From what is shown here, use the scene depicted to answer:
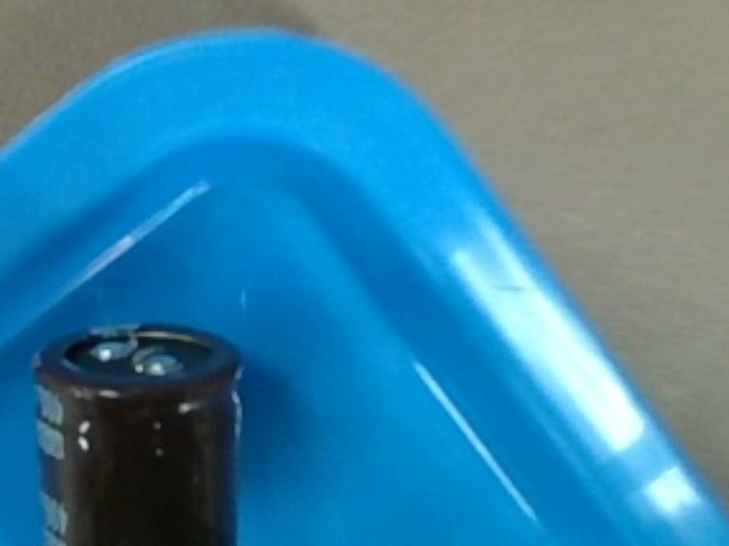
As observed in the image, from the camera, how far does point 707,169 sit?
0.175 m

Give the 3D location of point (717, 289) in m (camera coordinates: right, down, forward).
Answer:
(0.059, 0.003, 0.180)

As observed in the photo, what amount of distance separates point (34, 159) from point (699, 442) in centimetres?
12.7

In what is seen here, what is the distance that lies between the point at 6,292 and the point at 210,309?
3.7 cm

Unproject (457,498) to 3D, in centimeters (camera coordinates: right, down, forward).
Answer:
(1.6, 4.1, 18.4)

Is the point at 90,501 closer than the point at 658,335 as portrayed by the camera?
Yes

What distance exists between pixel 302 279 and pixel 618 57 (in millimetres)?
63

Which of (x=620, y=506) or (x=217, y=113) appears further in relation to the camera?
(x=620, y=506)

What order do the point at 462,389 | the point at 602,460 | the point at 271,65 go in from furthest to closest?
the point at 462,389 → the point at 602,460 → the point at 271,65

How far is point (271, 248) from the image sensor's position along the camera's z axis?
0.169 metres

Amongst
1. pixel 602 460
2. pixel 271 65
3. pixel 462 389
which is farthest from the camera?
pixel 462 389

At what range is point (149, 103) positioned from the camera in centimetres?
13.1

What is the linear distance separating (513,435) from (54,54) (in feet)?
0.327

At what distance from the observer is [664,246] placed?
178 mm

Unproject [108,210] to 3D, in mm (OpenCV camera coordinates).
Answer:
(-38, -9, 142)

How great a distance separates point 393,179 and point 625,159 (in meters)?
0.054

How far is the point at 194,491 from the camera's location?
13.8 centimetres

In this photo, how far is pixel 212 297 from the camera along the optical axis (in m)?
0.169

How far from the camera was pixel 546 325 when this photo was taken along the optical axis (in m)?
0.145

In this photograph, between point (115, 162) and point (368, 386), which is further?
point (368, 386)

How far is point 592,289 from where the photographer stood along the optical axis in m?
0.178

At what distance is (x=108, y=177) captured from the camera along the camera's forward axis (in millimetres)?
132

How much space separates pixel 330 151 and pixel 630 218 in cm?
6.4
